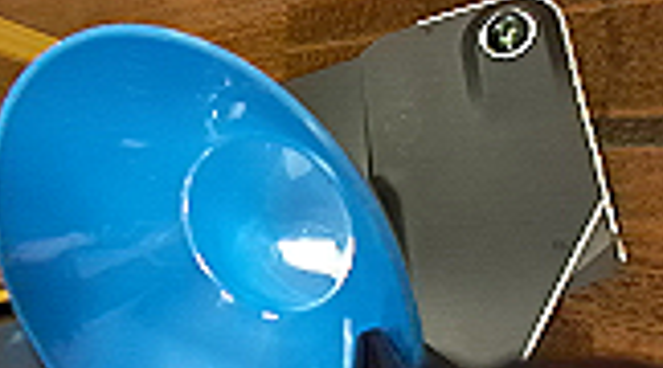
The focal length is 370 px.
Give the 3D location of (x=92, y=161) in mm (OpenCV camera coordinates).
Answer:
(-96, -9, 148)

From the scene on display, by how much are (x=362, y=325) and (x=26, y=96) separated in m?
0.14

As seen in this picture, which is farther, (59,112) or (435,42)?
(435,42)

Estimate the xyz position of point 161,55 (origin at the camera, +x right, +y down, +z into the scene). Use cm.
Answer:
(-5.1, -3.9, 11.0)

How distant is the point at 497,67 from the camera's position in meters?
0.41

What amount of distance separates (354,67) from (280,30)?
403 mm

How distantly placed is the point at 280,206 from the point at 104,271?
8.3 cm

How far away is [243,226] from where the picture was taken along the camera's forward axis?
174 millimetres

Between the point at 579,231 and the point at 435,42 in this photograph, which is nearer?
the point at 579,231

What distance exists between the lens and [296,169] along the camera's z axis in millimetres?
149

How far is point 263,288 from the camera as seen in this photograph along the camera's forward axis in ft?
0.57

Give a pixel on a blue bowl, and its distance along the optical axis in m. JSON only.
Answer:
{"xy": [194, 218], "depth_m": 0.176}

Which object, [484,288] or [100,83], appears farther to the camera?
[484,288]

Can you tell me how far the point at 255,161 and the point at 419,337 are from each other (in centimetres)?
9.4

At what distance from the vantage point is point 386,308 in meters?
0.11

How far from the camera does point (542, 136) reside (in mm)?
382

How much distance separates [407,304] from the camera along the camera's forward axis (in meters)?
0.10

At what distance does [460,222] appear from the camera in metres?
0.41
